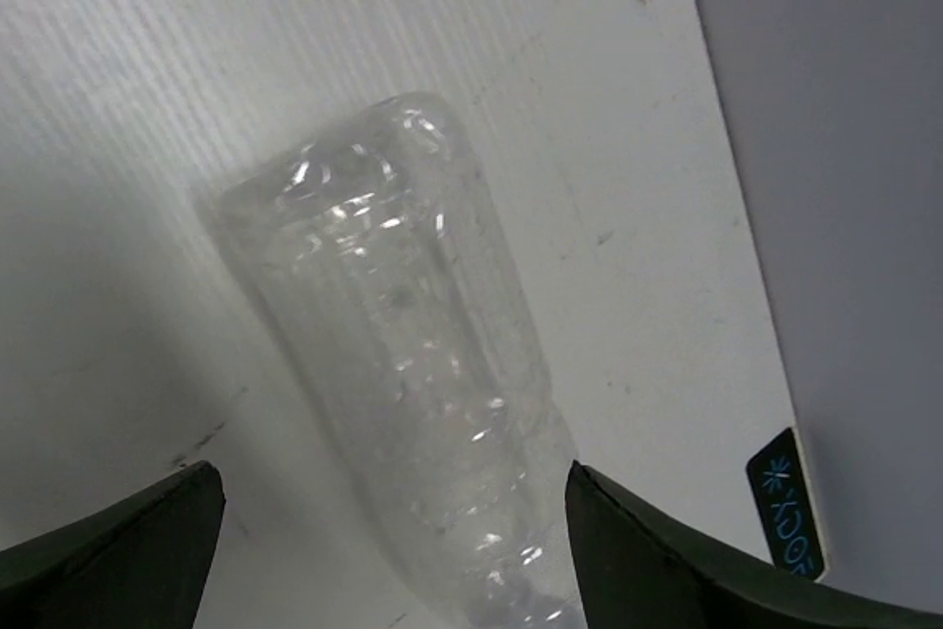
Is the small blue tag at x=785, y=500 left or right of the robot hand? -> right
Still short of the small blue tag at x=785, y=500 after the jaws advance 10 centimetres straight ahead? -> no
